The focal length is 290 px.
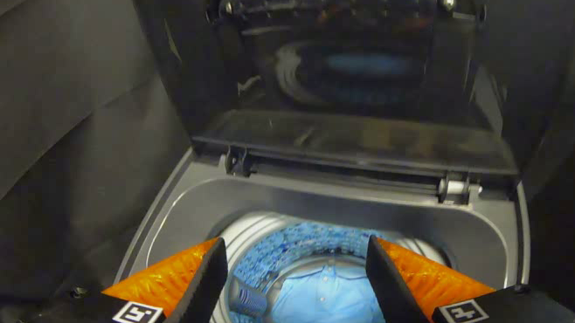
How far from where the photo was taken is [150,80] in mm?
645

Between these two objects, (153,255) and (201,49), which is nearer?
(201,49)

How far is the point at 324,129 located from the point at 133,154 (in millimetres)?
619

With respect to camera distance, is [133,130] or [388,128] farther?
[133,130]

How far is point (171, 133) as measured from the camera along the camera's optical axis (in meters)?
0.760

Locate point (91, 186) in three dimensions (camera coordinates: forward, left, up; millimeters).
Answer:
(640, 528, -91)

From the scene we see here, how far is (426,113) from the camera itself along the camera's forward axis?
22.0 cm

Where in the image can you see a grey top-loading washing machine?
[486,241]

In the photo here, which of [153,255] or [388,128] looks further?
[153,255]

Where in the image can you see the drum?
(307,245)

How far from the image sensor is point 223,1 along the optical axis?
0.186 meters

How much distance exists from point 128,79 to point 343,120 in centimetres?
59.0

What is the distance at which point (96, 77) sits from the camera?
536 mm

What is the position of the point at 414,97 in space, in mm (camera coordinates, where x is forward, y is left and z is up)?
(212, -104, 59)

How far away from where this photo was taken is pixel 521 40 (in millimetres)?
133

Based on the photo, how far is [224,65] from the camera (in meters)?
0.243

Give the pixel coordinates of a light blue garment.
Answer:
(329, 315)

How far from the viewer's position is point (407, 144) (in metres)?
0.255

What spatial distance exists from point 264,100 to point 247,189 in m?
0.131

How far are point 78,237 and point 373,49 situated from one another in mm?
903
